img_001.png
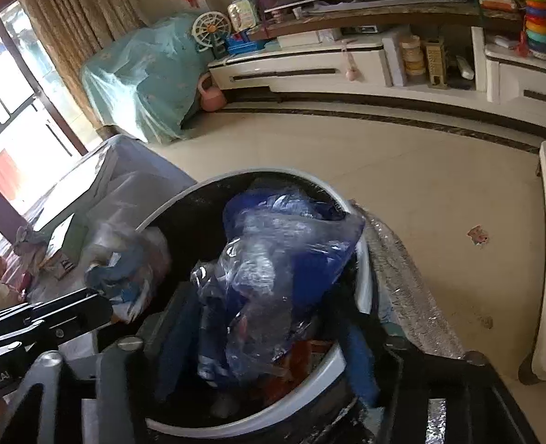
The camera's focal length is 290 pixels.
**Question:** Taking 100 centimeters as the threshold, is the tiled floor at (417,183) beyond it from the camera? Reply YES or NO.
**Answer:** NO

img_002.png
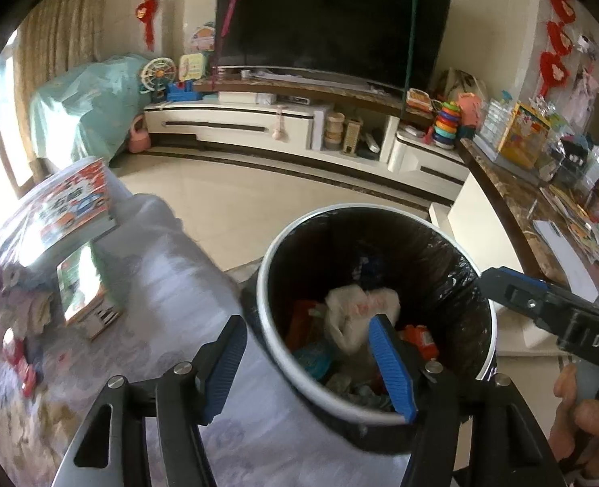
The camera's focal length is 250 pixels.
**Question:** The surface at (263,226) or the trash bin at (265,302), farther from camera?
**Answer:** The surface at (263,226)

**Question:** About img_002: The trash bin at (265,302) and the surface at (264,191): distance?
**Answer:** 104.1 centimeters

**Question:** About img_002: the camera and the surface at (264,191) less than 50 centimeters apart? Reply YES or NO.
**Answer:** NO

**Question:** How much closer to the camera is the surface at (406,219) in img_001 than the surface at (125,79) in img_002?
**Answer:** 32.2 centimeters

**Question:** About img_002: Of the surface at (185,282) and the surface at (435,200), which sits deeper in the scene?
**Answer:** The surface at (435,200)

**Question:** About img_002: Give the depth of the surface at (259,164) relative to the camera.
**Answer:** 133.4 centimeters

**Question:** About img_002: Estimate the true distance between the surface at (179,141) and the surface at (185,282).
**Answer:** 158.0 centimeters

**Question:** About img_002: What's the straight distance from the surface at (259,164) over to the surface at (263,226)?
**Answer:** 49.9 centimeters

